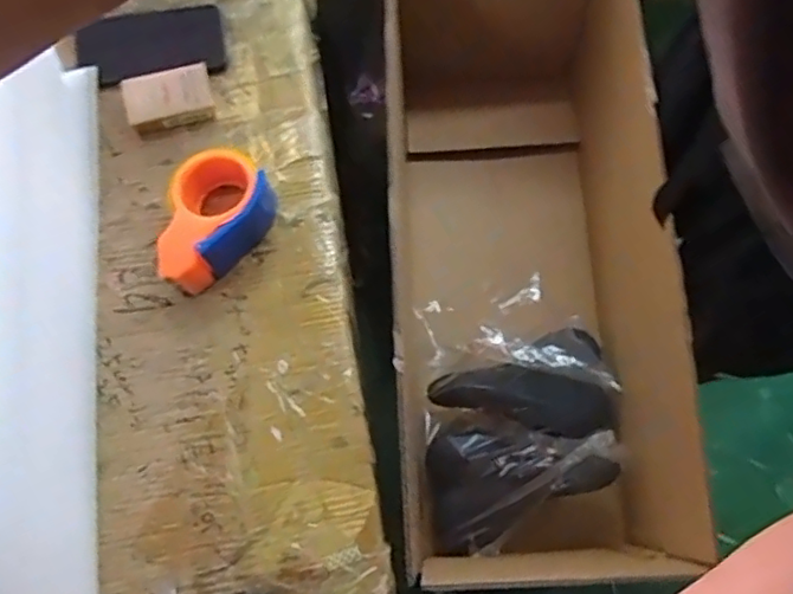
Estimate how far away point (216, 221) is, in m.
0.643
